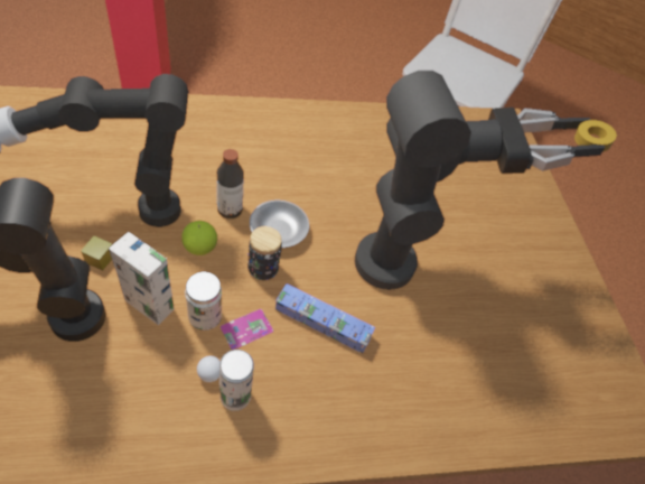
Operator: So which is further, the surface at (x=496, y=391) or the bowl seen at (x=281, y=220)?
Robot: The bowl seen at (x=281, y=220)
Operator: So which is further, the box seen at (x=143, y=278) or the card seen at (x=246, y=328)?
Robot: The card
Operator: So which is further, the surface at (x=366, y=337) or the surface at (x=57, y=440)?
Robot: The surface at (x=366, y=337)
